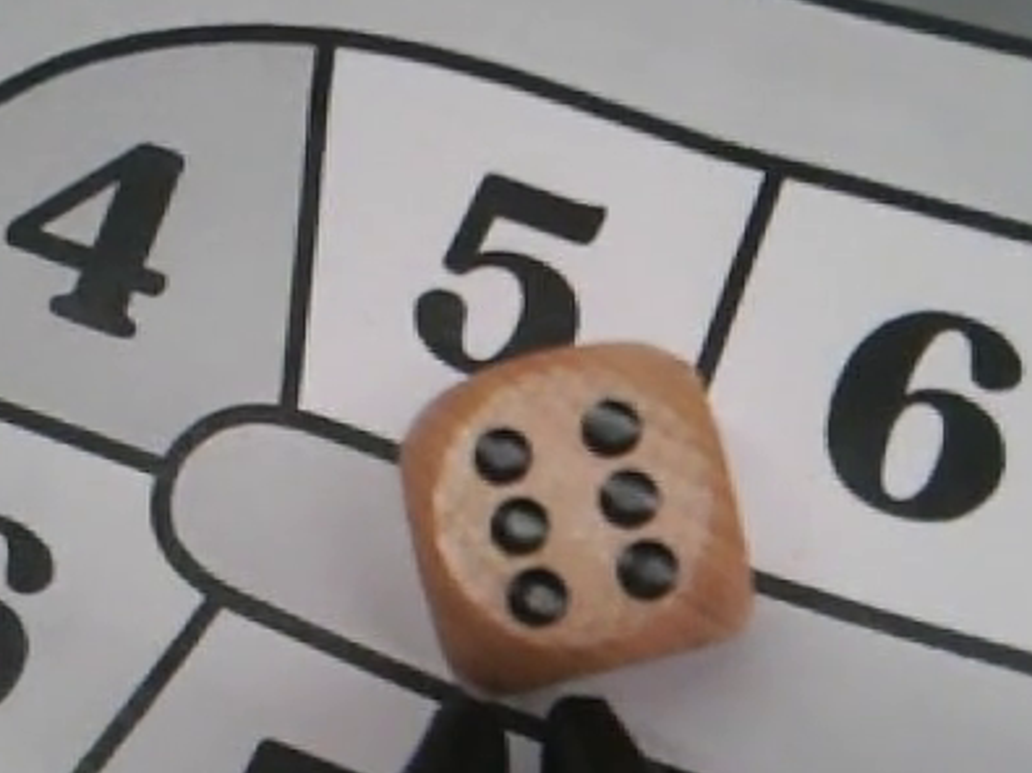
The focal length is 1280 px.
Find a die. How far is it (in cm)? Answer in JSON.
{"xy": [568, 484], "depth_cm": 11.4}
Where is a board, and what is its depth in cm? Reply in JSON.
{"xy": [45, 646], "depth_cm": 14.5}
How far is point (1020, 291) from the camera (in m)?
0.142
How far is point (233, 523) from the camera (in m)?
0.145
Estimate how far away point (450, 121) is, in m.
0.151
